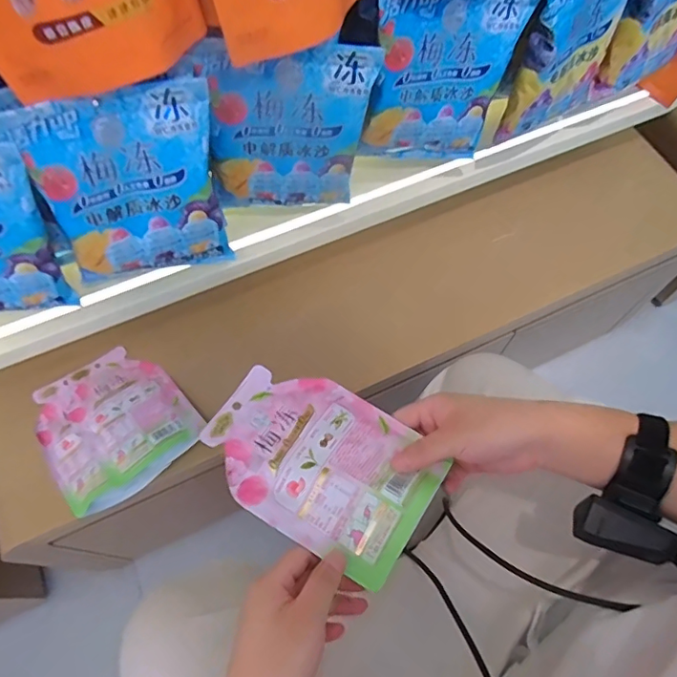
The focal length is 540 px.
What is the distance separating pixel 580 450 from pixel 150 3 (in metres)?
0.468

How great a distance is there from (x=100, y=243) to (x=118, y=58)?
0.625ft

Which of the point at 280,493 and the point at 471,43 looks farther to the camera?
the point at 471,43

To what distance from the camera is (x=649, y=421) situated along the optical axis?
41.1 centimetres

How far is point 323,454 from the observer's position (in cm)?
43.9

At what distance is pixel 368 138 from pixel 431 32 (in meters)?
0.135

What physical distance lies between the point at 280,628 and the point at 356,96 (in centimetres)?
47.0

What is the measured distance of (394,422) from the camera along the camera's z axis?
46.1cm

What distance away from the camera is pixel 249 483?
443 millimetres

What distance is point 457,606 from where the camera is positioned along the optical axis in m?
0.469

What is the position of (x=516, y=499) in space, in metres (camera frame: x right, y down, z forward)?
(0.178, 0.161, 0.533)

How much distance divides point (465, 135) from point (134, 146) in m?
0.401

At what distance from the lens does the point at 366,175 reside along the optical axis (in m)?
0.795

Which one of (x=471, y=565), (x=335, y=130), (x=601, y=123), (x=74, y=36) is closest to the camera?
(x=74, y=36)

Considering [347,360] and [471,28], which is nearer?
[471,28]

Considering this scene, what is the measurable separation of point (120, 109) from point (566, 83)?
1.721ft

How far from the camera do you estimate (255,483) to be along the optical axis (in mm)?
442

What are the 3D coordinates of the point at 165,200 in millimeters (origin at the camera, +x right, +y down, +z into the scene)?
(-173, -139, 548)

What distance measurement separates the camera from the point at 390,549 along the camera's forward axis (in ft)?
1.339

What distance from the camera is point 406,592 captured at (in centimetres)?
50.6

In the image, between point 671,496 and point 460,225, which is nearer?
point 671,496

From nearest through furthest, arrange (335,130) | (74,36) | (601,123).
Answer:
(74,36) → (335,130) → (601,123)

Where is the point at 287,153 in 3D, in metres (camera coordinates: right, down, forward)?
(-0.054, -0.199, 0.585)
